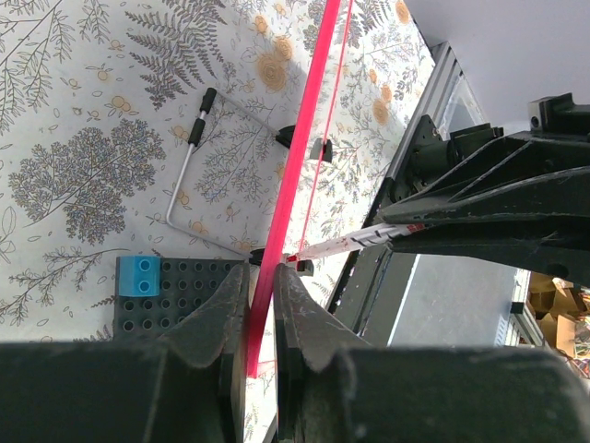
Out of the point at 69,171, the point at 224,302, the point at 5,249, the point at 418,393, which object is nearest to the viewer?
the point at 418,393

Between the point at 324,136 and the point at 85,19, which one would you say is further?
the point at 324,136

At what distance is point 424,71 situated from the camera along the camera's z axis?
2.423 ft

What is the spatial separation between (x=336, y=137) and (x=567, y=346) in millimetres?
2917

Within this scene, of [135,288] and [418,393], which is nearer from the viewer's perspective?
[418,393]

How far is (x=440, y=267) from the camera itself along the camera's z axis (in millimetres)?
703

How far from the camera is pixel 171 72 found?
1.229 ft

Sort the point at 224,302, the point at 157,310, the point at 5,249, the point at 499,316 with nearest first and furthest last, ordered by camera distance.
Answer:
the point at 224,302
the point at 5,249
the point at 157,310
the point at 499,316

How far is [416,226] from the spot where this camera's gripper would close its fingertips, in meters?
0.10

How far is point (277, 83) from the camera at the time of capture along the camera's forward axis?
1.553 feet

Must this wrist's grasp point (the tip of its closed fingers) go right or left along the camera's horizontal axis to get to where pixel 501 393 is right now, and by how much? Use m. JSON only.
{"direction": "right", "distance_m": 0.027}

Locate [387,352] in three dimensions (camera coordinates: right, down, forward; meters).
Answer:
(0.008, 0.011, 0.034)

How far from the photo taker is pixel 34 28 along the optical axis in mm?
295

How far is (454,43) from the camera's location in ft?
2.69

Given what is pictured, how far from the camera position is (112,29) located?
338mm

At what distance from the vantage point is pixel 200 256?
37.8 centimetres

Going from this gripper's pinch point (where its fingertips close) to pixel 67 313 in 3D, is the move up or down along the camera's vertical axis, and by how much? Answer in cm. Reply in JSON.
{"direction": "down", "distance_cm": 5.0}

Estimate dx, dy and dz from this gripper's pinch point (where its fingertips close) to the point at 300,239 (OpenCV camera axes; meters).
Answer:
(0.016, 0.001, 0.325)

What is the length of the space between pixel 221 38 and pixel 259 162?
0.14 m

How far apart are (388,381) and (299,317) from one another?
62 mm

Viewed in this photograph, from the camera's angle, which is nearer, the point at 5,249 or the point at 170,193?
the point at 5,249

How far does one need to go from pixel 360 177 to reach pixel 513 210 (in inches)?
15.79

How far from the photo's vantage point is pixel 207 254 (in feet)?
1.26

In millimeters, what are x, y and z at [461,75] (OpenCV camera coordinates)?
(347, -306, 849)

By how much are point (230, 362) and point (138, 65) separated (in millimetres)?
351

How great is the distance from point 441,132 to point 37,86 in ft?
2.17

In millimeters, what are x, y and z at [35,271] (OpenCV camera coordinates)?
(-192, 37, 280)
